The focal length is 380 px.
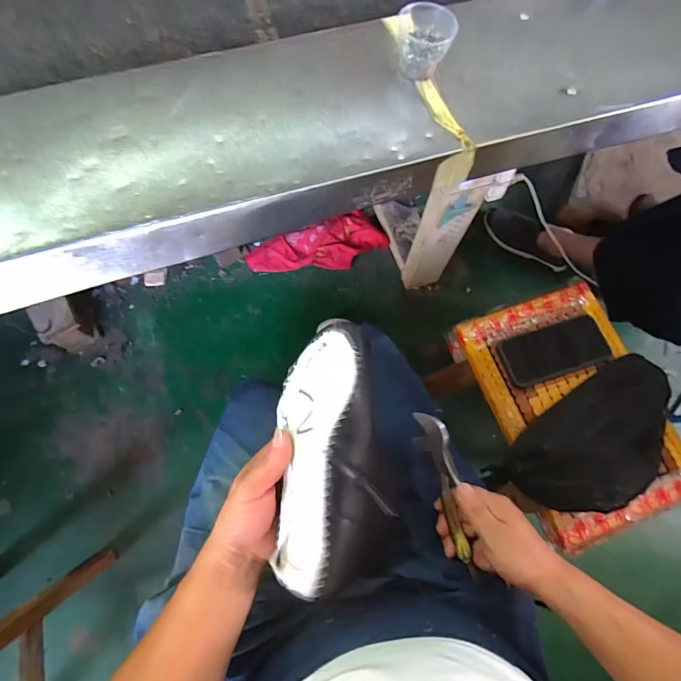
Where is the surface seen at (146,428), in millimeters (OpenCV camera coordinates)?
(-507, 230, 1002)

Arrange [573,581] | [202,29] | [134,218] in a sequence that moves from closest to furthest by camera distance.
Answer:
[573,581]
[134,218]
[202,29]

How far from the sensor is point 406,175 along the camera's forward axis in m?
0.43

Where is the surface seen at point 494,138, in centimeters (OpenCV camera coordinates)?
(17.1, -22.5, 42.7)

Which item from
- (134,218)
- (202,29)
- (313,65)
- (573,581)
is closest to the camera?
(573,581)

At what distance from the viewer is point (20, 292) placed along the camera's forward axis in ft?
1.32

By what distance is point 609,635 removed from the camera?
1.090 feet

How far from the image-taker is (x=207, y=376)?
41.86 inches

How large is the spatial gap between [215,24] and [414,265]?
24.50 inches

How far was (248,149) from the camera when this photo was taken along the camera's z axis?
42.7cm

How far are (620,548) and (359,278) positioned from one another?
3.286 ft

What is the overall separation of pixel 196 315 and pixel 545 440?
36.27 inches

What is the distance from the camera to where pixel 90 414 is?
3.415 ft

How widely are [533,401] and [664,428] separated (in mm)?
195

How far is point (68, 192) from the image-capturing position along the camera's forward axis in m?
0.41

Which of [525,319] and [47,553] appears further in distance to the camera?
[47,553]

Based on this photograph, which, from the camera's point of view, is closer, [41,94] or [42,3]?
[41,94]

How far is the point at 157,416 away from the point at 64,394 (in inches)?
10.39

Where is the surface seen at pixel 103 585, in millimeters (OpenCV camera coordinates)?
(-547, 564, 885)

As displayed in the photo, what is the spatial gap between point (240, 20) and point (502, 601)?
803 millimetres

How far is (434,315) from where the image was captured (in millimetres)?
1172

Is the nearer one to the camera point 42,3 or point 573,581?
point 573,581

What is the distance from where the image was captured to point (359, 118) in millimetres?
436
